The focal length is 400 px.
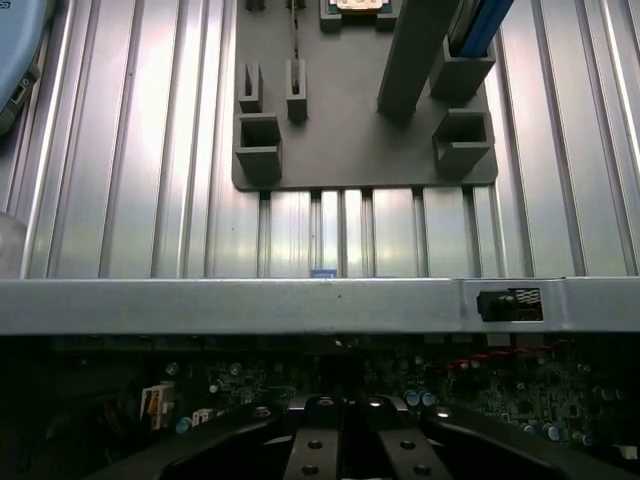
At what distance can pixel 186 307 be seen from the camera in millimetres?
118

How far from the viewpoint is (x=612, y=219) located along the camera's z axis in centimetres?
30.3

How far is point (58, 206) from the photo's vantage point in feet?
1.002

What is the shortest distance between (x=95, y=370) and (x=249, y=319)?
131 millimetres

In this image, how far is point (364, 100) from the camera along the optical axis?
1.064ft

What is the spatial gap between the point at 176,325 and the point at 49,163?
27.8cm

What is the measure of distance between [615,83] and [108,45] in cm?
44.1

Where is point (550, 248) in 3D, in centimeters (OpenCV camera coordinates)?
(17.6, 0.3, 29.8)

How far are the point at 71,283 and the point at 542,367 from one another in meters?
0.272

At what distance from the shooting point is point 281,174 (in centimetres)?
30.4

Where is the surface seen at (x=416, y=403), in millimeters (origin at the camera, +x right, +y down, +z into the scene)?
(62, 100, 248)

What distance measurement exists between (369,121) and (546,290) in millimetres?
231

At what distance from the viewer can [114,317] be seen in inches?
4.62

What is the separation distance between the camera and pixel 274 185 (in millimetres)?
307

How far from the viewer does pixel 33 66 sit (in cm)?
31.5

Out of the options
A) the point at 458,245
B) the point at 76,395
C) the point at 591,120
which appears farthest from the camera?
the point at 591,120

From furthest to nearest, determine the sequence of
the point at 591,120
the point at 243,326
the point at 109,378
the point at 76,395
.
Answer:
the point at 591,120, the point at 109,378, the point at 76,395, the point at 243,326

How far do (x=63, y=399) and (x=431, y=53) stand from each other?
0.914 ft

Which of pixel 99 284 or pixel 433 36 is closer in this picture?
pixel 99 284

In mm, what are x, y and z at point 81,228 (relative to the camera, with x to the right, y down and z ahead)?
(-183, -13, 301)

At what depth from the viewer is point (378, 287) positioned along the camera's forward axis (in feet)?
0.394

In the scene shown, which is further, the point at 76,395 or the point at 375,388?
the point at 375,388
